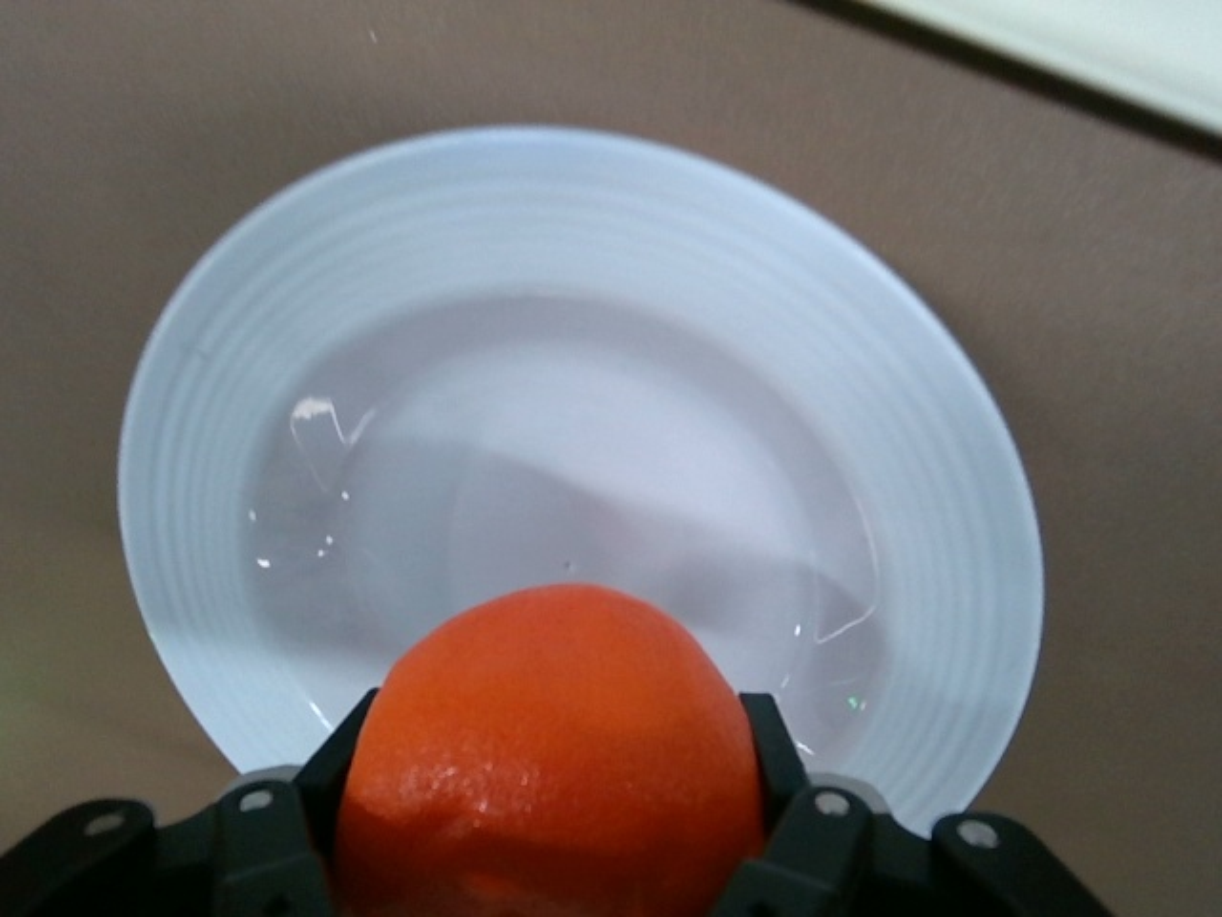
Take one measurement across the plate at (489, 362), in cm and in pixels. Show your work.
True span ≈ 19.8 cm
Edges: (124, 425), (1030, 503)
Span in pixels = √((1030 − 124)² + (503 − 425)²) = 909 px
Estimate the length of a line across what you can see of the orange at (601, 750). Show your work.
True span ≈ 6.4 cm
Edges: (356, 750), (753, 750)
Span in pixels = 753 − 356 = 397 px
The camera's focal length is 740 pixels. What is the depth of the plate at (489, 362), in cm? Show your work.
Depth = focal length × true span ÷ span in pixels = 740 × 19.8 ÷ 909 = 16.1 cm
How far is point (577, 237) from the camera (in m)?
0.14
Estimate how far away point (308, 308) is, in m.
0.16
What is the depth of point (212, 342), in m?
0.16
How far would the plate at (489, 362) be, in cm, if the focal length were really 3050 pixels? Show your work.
Depth = focal length × true span ÷ span in pixels = 3050 × 19.8 ÷ 909 = 66.4 cm
